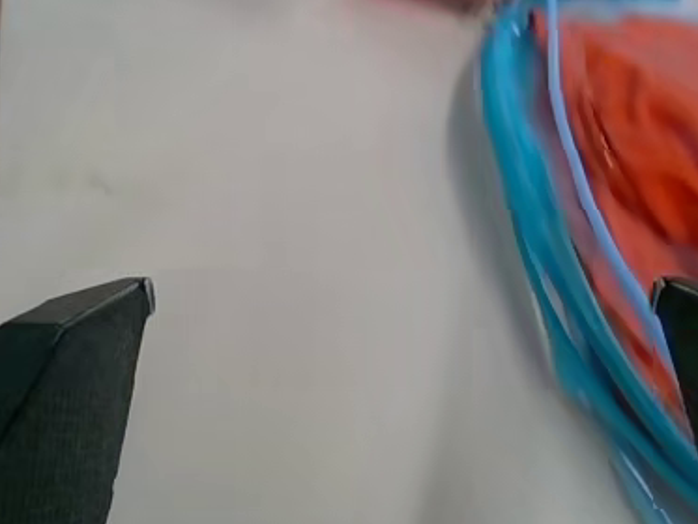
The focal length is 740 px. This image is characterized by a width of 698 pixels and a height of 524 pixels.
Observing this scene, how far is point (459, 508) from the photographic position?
0.553 feet

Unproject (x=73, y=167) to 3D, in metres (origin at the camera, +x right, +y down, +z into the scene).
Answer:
(-0.089, -0.030, 0.236)

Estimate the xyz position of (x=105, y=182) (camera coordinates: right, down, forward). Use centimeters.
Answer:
(-7.7, -2.5, 23.3)

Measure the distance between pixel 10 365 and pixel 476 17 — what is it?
27.0 cm

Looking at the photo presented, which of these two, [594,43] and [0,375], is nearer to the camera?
[0,375]

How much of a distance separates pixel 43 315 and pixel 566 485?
0.13 metres

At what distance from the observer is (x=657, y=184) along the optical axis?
0.20 m

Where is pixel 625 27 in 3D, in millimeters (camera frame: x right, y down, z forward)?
(93, -79, 245)

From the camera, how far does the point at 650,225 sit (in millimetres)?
193

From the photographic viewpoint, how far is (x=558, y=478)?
0.17 metres

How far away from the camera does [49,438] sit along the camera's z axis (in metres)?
0.07

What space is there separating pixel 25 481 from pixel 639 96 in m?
0.20

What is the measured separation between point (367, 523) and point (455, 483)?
0.02 metres

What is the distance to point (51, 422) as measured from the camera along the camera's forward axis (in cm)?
7.0

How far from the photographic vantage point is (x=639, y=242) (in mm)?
190

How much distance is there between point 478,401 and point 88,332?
0.410ft

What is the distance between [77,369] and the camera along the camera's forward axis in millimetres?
76

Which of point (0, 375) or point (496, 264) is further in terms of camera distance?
point (496, 264)

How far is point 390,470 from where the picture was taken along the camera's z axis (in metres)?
0.17

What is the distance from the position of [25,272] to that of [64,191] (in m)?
0.03
